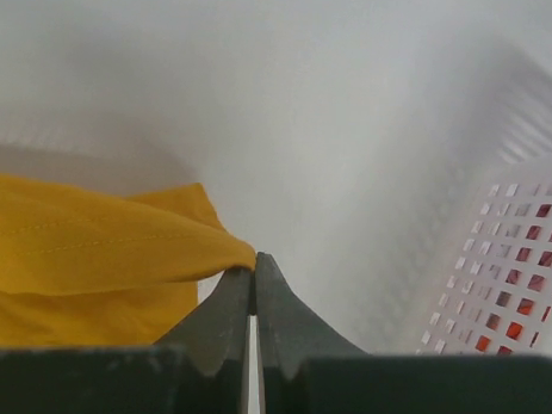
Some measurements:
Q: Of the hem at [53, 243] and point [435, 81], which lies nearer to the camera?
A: hem at [53, 243]
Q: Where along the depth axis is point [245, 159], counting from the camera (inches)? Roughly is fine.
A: 8
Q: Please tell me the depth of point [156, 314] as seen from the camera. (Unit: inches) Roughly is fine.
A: 7
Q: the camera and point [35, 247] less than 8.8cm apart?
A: no
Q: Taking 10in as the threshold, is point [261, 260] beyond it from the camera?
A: no
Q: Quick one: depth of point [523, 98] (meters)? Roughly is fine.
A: 0.27
